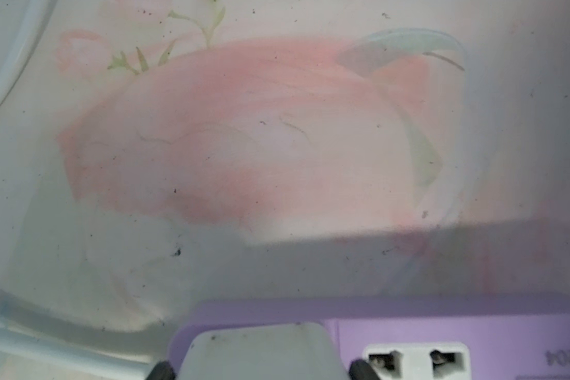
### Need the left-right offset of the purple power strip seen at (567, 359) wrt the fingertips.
9.6 cm right.

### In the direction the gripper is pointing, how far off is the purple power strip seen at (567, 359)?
Approximately 0.9 cm.

